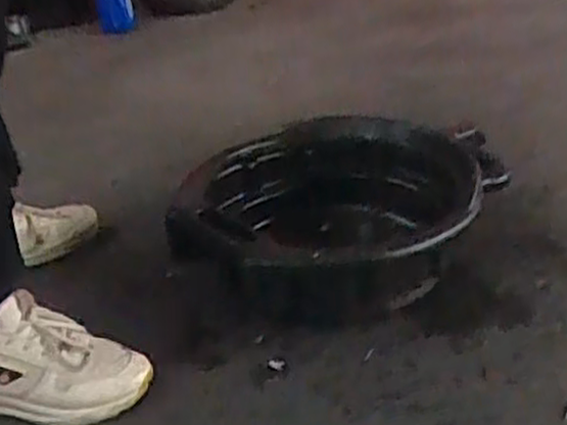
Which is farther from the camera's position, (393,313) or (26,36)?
(26,36)

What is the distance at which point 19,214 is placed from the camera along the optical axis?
122.3 cm

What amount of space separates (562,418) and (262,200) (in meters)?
0.649

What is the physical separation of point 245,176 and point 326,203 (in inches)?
5.98

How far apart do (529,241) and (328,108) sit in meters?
1.313

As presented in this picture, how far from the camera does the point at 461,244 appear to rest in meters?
1.143

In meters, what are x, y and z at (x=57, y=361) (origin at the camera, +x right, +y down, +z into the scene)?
(-0.269, 0.178, 0.940)

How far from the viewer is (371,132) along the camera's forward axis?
4.362 feet

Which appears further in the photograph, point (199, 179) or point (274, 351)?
point (199, 179)

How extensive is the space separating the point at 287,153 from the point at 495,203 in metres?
0.365

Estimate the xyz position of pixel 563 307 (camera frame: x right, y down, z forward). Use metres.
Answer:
(0.395, 0.133, 1.057)

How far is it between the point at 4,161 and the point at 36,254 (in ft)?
0.651

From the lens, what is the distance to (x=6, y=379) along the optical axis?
937mm

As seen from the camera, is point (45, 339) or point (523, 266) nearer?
point (45, 339)

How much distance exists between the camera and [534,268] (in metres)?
1.173

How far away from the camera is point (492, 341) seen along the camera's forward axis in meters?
1.005

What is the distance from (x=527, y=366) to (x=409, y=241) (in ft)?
0.717

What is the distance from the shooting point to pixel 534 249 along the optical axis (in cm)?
119.3

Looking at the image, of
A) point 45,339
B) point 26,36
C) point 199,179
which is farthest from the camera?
point 26,36

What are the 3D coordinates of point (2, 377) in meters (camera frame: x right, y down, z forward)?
(-0.332, 0.196, 0.936)

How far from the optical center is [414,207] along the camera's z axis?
130.5 cm

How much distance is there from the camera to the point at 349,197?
1.356 m

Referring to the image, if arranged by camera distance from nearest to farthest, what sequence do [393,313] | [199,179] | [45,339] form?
[45,339], [393,313], [199,179]
